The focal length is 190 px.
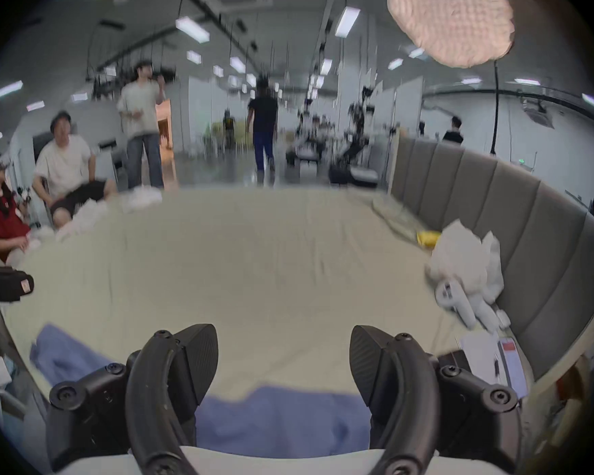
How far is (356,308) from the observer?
0.363m

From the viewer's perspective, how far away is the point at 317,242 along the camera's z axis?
1.840ft

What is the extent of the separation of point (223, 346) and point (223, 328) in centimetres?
3.6

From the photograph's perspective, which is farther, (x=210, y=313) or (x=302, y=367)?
(x=210, y=313)

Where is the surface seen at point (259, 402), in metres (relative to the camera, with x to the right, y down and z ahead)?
(-0.049, 0.230, 0.201)

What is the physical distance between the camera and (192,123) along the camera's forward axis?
5.467 metres

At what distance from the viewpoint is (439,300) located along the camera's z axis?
36.4cm

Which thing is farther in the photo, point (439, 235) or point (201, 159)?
point (201, 159)

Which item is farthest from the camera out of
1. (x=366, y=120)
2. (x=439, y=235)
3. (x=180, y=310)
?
(x=366, y=120)

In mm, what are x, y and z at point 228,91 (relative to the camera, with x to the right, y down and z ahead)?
(-2323, -5135, 5204)

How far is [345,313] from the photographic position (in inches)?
13.79

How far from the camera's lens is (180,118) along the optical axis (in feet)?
16.925

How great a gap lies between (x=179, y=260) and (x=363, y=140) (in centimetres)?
258.4

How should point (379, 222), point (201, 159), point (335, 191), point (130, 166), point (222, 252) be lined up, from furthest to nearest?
point (201, 159) > point (130, 166) > point (335, 191) > point (379, 222) > point (222, 252)

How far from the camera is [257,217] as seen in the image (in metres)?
0.678

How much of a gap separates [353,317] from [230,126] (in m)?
7.270

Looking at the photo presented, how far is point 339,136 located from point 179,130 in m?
5.698

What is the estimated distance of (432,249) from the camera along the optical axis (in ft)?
1.806

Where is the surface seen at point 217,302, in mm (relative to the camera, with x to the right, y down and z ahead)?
(-159, 131, 353)

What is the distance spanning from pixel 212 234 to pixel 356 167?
247.8 centimetres

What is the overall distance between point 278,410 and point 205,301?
251 millimetres

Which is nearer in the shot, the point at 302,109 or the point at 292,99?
the point at 302,109

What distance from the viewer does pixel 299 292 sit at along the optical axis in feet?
1.290
